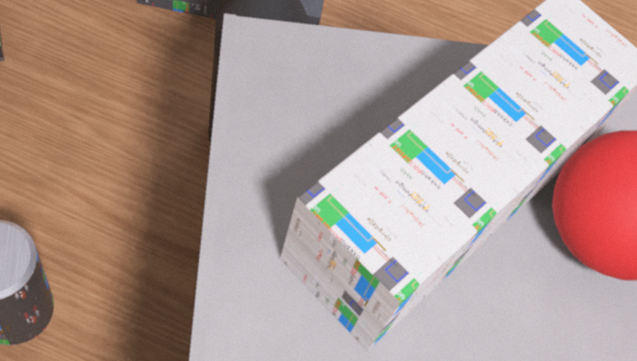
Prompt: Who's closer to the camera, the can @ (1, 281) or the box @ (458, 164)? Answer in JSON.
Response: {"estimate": "box"}

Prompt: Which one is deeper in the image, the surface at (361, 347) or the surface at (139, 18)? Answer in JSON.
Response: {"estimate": "surface at (139, 18)"}

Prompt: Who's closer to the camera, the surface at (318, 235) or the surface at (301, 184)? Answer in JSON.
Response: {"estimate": "surface at (318, 235)"}

